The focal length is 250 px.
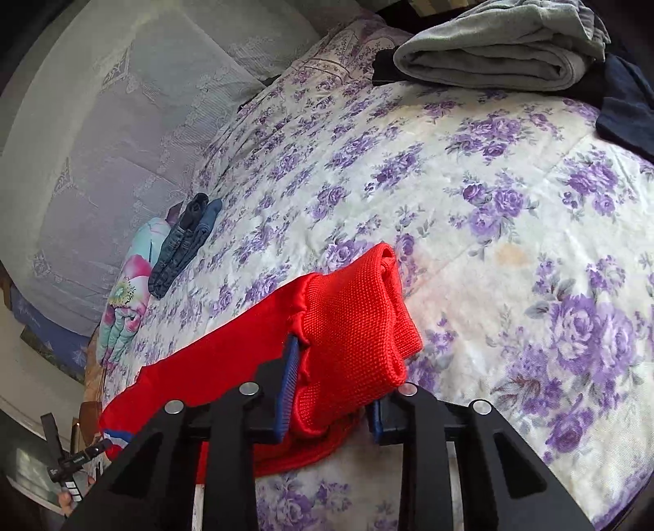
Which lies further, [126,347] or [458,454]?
[126,347]

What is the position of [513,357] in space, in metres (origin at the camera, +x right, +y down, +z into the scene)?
(0.074, 0.032, 0.077)

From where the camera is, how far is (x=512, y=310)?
3.41 inches

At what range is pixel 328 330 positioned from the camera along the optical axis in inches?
3.91

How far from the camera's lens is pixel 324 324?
0.339ft

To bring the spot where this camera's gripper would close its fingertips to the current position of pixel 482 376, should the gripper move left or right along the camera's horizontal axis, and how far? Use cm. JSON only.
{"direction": "right", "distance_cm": 6.2}

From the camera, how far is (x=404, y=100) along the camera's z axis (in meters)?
0.27

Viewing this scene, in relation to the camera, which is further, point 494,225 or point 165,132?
point 165,132

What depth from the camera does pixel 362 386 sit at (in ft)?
0.26

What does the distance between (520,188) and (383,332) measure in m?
0.12

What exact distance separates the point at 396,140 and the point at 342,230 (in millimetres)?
118

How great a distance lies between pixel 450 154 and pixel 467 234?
83mm

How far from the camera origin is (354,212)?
0.20 meters

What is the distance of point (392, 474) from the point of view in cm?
8.5

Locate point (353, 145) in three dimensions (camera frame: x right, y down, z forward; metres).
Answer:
(0.030, -0.161, 0.275)

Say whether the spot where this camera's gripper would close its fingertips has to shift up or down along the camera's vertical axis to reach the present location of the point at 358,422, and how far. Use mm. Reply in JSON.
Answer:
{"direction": "down", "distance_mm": 35}

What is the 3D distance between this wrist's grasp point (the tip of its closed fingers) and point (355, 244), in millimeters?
82

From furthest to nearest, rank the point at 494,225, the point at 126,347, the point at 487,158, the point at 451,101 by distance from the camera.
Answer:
the point at 126,347 → the point at 451,101 → the point at 487,158 → the point at 494,225

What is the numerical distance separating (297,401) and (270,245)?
202 mm

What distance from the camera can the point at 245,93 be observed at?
584mm

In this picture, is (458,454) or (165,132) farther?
(165,132)

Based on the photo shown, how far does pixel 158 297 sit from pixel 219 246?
30.2cm

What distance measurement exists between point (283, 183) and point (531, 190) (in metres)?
0.32

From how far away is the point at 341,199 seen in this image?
225 mm

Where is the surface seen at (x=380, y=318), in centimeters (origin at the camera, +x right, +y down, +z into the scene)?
(1.8, 1.4, 8.6)

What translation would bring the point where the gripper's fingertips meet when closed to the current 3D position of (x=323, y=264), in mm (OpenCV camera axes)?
(-5, -47, 63)

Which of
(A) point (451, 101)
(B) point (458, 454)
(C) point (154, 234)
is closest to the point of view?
(B) point (458, 454)
